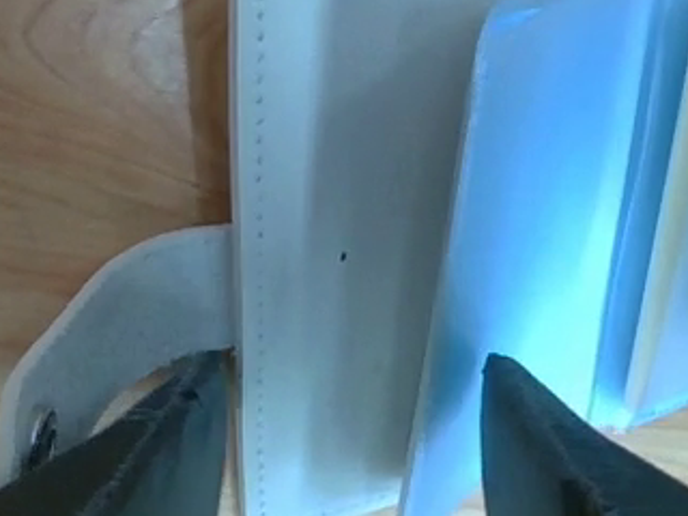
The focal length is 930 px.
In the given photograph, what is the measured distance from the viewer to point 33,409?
12.8 cm

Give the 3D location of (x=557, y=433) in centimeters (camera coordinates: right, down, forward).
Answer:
(2.5, 2.1, 10.8)

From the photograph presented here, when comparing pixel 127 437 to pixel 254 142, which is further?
pixel 254 142

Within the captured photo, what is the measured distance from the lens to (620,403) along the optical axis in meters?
0.19

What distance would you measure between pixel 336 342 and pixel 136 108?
0.171 feet

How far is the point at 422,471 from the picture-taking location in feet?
0.53

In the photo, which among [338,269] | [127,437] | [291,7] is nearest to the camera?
[127,437]

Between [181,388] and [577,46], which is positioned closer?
[181,388]

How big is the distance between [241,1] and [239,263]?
3.9 centimetres

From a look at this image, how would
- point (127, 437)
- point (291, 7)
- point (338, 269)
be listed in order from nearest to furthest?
1. point (127, 437)
2. point (291, 7)
3. point (338, 269)

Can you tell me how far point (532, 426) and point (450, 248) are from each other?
0.135 ft

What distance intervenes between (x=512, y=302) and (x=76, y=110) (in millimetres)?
78

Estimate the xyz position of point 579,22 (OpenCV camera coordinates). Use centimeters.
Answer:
(3.7, -3.7, 14.7)

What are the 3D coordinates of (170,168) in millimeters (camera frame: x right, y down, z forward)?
(-25, -13, 136)

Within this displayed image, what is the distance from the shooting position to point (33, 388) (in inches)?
5.02

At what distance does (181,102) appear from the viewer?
133 millimetres

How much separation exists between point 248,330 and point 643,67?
80 mm

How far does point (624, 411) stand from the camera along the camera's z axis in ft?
0.62

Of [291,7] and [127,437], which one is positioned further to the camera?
[291,7]

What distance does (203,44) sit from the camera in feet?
0.43

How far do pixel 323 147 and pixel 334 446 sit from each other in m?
0.06

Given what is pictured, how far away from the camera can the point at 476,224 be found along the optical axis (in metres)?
0.15

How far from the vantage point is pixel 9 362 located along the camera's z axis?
13.5cm
